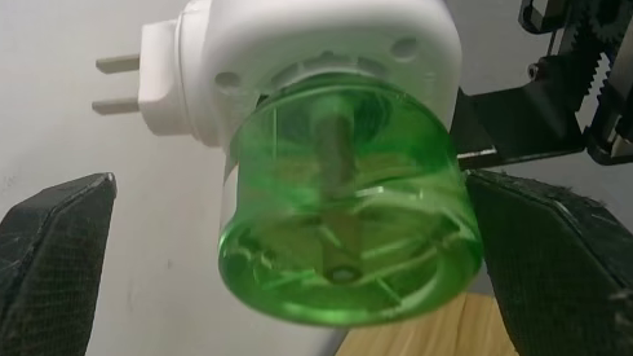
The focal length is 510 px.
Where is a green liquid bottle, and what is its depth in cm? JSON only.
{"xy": [348, 211], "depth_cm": 8.2}
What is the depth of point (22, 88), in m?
0.180
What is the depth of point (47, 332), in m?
0.068
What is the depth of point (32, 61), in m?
0.183
